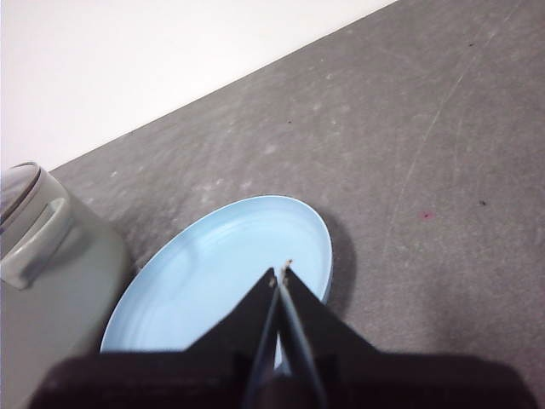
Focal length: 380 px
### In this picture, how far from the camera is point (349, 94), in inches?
19

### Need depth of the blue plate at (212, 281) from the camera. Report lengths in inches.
13

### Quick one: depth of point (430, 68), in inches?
17

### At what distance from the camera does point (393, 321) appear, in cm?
23

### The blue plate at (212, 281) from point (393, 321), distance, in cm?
17

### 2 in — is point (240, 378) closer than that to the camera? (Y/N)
N

